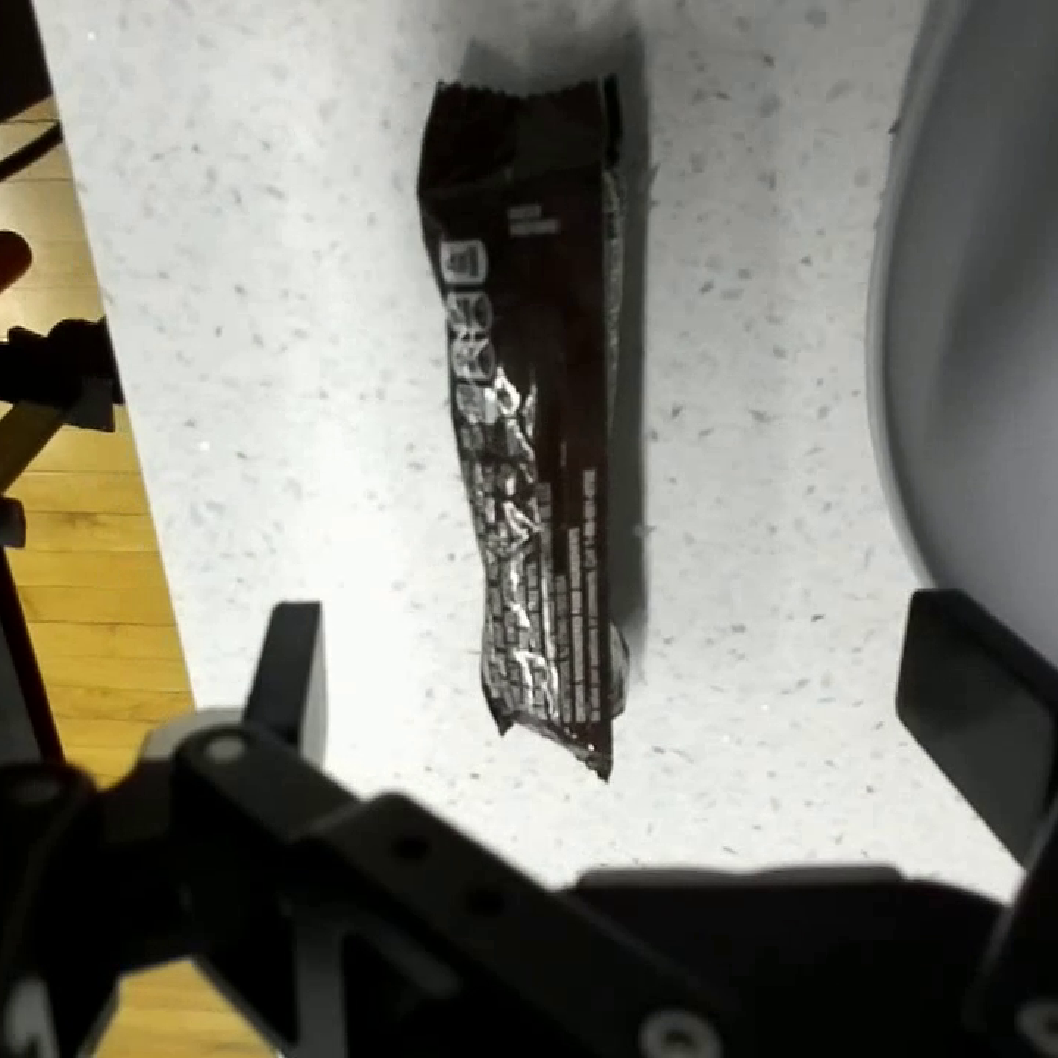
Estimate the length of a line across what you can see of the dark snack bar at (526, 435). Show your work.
True span ~ 12.3 cm
Edge pixels: (517, 97), (534, 728)
Span in the image = sqrt((534 - 517)**2 + (728 - 97)**2) = 631 px
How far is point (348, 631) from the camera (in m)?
0.25
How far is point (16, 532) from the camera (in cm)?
32.0
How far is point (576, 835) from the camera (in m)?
0.28
